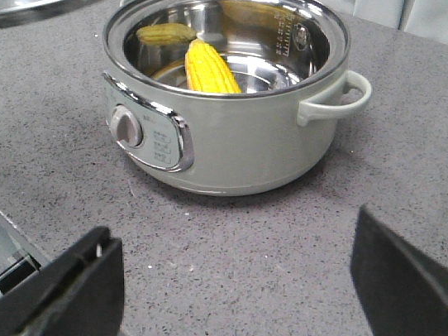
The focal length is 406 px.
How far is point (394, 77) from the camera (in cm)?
59.4
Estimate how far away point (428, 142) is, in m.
0.488
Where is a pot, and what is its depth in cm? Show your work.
Pixel: (231, 142)
Edges: (108, 99), (364, 77)
Apparent span = √((364 - 108)² + (99 - 77)²) = 257 px
Actual span ≈ 23.0 cm
Distance from the camera = focal length · actual span / apparent span = 406 · 23.0 / 257 = 36.3 cm
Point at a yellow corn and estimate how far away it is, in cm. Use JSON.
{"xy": [210, 68], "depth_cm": 42.4}
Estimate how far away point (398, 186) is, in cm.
43.2
